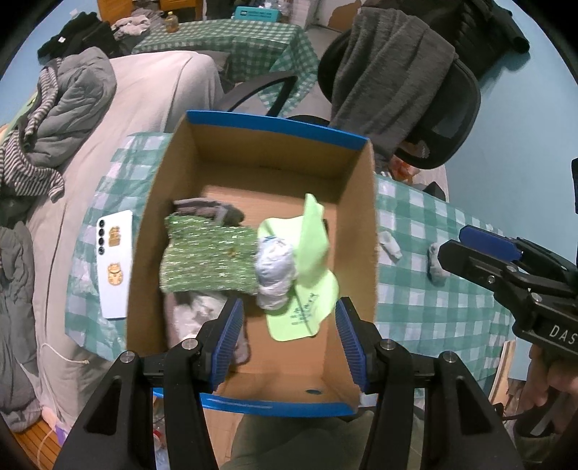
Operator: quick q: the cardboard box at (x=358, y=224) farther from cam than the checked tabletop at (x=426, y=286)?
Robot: no
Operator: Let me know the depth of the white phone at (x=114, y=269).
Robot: 25.4 cm
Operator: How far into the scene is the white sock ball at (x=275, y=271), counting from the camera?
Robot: 22.5 cm
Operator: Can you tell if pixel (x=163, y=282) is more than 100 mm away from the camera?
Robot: yes
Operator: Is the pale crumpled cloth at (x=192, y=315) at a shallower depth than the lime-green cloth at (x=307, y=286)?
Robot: yes
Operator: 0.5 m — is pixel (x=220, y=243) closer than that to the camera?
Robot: yes
